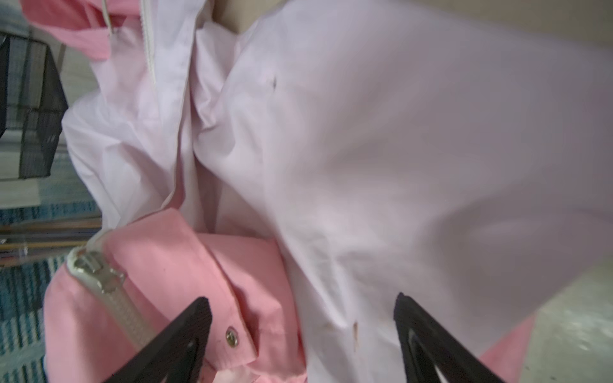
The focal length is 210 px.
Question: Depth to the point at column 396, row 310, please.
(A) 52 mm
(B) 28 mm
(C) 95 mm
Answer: C

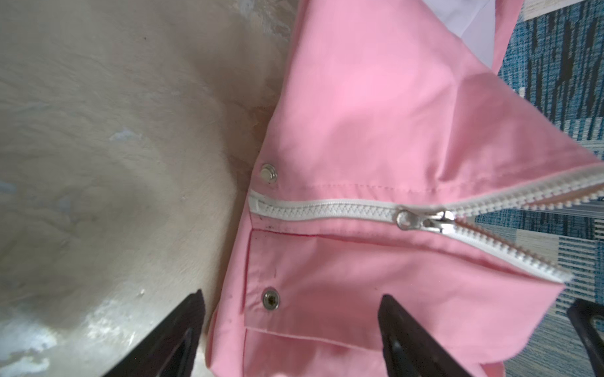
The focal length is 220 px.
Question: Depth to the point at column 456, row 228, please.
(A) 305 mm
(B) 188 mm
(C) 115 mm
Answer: C

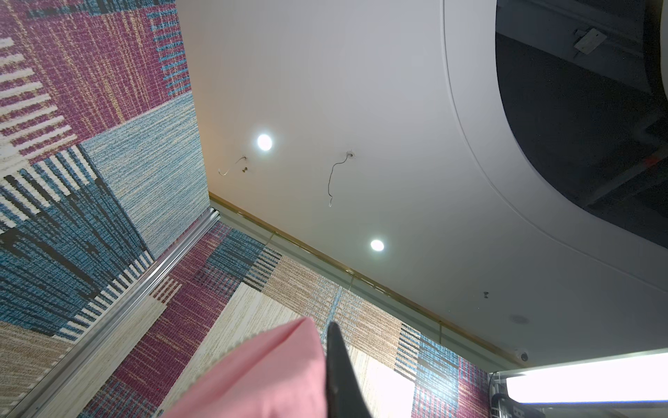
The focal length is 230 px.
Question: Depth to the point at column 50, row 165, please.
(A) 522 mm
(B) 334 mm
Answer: B

